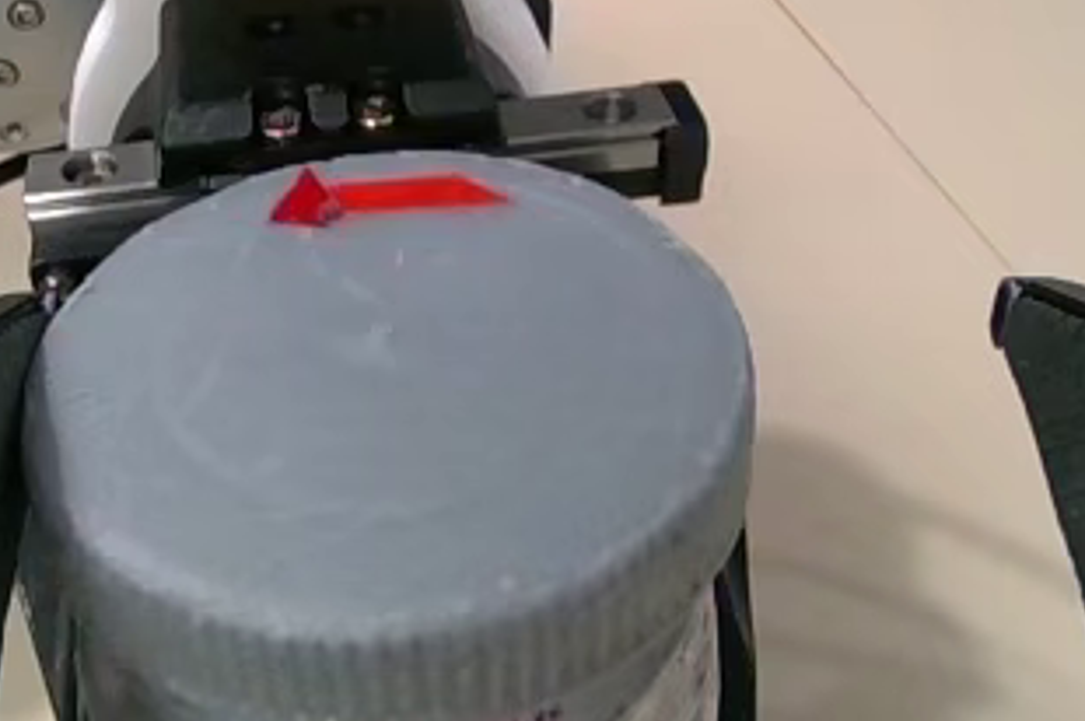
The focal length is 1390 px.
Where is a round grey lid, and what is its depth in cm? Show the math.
Location: (386, 467)
Edge pixels: (26, 442), (750, 442)
Span in the image = 750 - 26 = 724 px
Physical span ~ 4.5 cm
Depth = focal length * physical span / span in the image = 1390 * 4.5 / 724 = 8.6 cm
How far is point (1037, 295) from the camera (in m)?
0.100
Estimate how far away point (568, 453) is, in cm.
8.2
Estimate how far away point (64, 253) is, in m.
0.143
